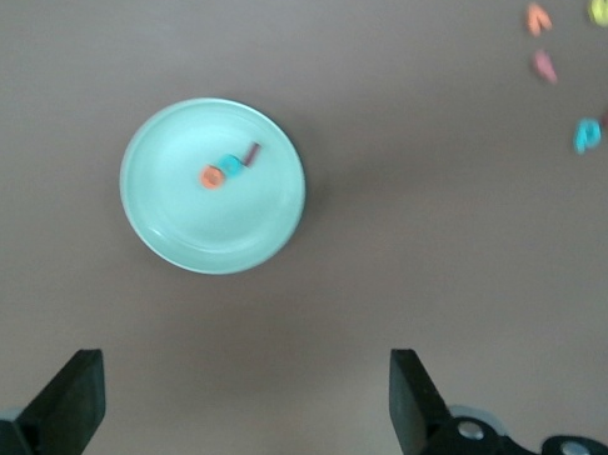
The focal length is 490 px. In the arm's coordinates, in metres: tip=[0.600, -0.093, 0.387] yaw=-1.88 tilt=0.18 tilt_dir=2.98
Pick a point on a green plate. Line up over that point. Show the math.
Green plate: at (169, 226)
Going straight down, the gripper lands at: (259, 141)
Gap right in the picture ~ -0.105 m
Gap up in the picture ~ -0.095 m
Picture right, in the arm's axes = (cos(yaw), sin(yaw)) = (cos(-1.88), sin(-1.88)) = (-0.304, -0.953)
Picture up, in the arm's axes = (-sin(yaw), cos(yaw)) = (0.953, -0.304)
Move = gap right * picture right + gap up * picture up = -0.105 * (-0.304, -0.953) + (-0.095) * (0.953, -0.304) = (-0.059, 0.129) m
Goal = tip + move = (0.600, -0.093) + (-0.059, 0.129) = (0.541, 0.036) m
Length of the move = sqrt((-0.059)**2 + 0.129**2) = 0.142 m
Lined up before the move (within 0.02 m)? 0.142 >= 0.02, so no
